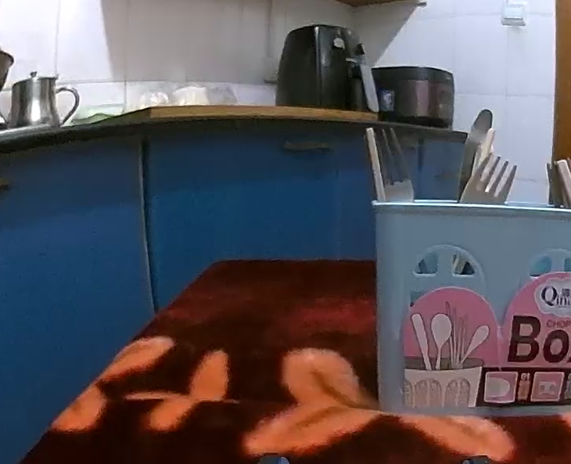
| the surface at (x=425, y=367)-the surface at (x=345, y=254) closer to camera | surface at (x=425, y=367) |
| the surface at (x=280, y=124)-the light blue utensil box at pixel (x=518, y=308) closer to camera | light blue utensil box at pixel (x=518, y=308) |
| the surface at (x=414, y=131)-the surface at (x=507, y=452) closer to camera | surface at (x=507, y=452) |
| the surface at (x=44, y=86)-the surface at (x=461, y=321) closer to camera | surface at (x=461, y=321) |
